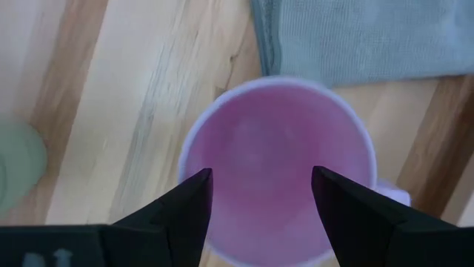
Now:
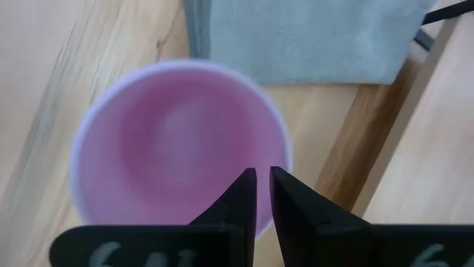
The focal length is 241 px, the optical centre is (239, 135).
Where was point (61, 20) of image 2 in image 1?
[154, 46]
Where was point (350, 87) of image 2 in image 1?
[429, 81]
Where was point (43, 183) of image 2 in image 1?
[142, 185]
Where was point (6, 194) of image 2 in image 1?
[116, 194]
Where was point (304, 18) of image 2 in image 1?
[374, 14]
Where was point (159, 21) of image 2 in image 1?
[232, 36]
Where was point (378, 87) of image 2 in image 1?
[464, 77]
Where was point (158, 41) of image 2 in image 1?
[232, 55]
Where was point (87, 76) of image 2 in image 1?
[174, 90]
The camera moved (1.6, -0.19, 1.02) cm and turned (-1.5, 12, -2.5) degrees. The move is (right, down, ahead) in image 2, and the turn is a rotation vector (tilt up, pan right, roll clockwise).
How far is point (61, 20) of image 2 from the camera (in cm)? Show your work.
Match in image 1: (154, 46)
Lens distortion: small
Without the rotation = (154, 46) rotated by (1.5, -12, 2.5) degrees = (95, 24)
Parallax in x = 95 - 61 = 34 px
Pixels from centre = 95 - 239 = -144 px
Depth = (focal length * move right - pixels from centre * move ahead) / parallax = (241 * 1.6 - (-144) * 1.02) / 34 = (385.6 - (-146.88)) / 34 = 532.48 / 34 = 15.7 cm
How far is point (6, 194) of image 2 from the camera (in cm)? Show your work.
Match in image 1: (116, 194)
Lens distortion: small
Without the rotation = (116, 194) rotated by (1.5, -12, 2.5) degrees = (42, 188)
Parallax in x = 42 - 6 = 36 px
Pixels from centre = 42 - 239 = -197 px
Depth = (focal length * move right - pixels from centre * move ahead) / parallax = (241 * 1.6 - (-197) * 1.02) / 36 = (385.6 - (-200.94)) / 36 = 586.54 / 36 = 16.3 cm
